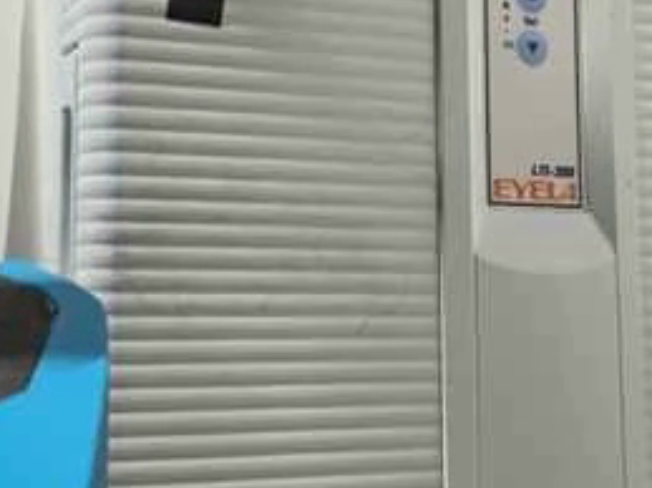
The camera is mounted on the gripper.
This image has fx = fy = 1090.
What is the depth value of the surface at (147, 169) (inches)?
13.6 inches
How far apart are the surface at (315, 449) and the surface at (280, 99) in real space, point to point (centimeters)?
11.6 centimeters
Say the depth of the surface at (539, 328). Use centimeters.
39.2 centimeters
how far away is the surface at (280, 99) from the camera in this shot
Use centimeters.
36.3 centimeters
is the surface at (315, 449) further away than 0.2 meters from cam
yes
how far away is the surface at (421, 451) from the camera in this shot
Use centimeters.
37.5 centimeters
